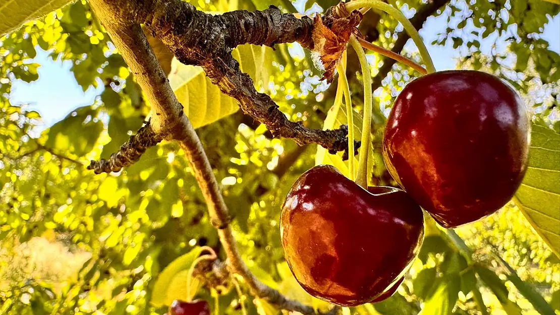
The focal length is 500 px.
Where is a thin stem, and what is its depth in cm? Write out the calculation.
Location: (366, 114)
Edge pixels: (359, 0), (365, 188)
Apparent span = sqrt((365 - 359)^2 + (188 - 0)^2) = 188 px
True span ≈ 3.2 cm
Distance from the camera = focal length * true span / apparent span = 500 * 3.2 / 188 = 8.5 cm
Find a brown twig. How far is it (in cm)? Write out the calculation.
Location: (127, 151)
Edge pixels: (95, 173), (161, 133)
Apparent span = sqrt((161 - 95)^2 + (173 - 133)^2) = 77 px
True span ≈ 1.6 cm
Distance from the camera = focal length * true span / apparent span = 500 * 1.6 / 77 = 10.4 cm
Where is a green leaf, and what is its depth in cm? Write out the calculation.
Location: (208, 92)
Edge pixels: (179, 102), (272, 57)
Apparent span = sqrt((272 - 179)^2 + (102 - 57)^2) = 103 px
True span ≈ 2.6 cm
Distance from the camera = focal length * true span / apparent span = 500 * 2.6 / 103 = 12.6 cm
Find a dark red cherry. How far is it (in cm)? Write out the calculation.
Location: (458, 144)
Edge pixels: (452, 71), (463, 224)
Apparent span = sqrt((463 - 452)^2 + (224 - 71)^2) = 153 px
True span ≈ 2.2 cm
Distance from the camera = focal length * true span / apparent span = 500 * 2.2 / 153 = 7.2 cm
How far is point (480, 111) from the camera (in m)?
0.070
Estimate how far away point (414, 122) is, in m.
0.074
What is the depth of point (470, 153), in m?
0.069
